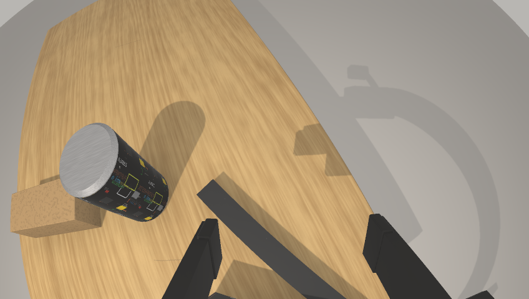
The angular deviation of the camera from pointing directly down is 25 degrees.
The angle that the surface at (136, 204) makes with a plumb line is 0 degrees.
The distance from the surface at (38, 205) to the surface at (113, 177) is 18 centimetres.
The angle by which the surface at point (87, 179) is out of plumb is 90 degrees.
